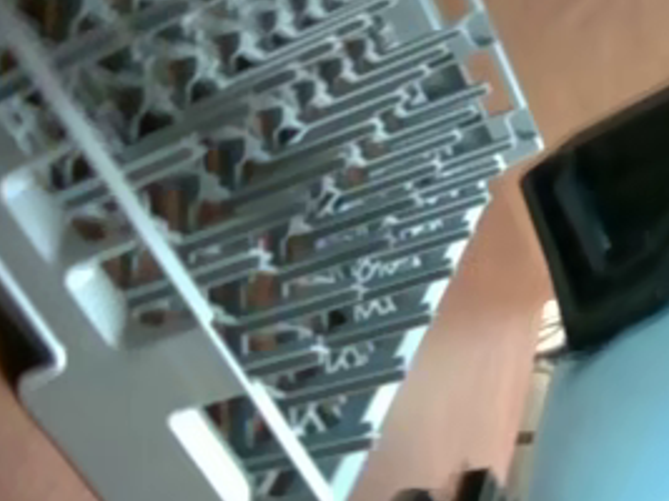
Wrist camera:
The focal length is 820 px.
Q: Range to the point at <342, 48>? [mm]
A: 624 mm
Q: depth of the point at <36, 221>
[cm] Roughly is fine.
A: 32 cm
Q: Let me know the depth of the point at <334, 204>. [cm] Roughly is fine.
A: 56 cm
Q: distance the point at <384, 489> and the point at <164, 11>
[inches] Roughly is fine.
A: 13 in
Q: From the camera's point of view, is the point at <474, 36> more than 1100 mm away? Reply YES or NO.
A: NO
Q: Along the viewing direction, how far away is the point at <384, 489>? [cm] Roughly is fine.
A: 57 cm
